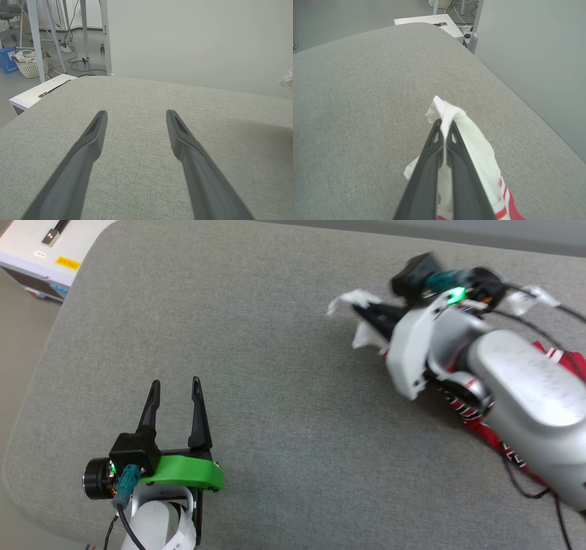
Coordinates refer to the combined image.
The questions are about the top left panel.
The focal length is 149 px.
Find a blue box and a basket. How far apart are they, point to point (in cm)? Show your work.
Blue box: at (6, 60), depth ≈ 124.9 cm
Basket: at (32, 65), depth ≈ 116.7 cm
Offset across the image ≈ 29.8 cm
Depth offset = 124.9 - 116.7 = 8.2 cm
Total distance = sqrt(offset across the image^2 + depth offset^2) = sqrt(29.8^2 + 8.2^2) = 30.9 cm
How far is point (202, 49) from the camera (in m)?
0.537
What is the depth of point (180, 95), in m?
0.342
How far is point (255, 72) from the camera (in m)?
0.521
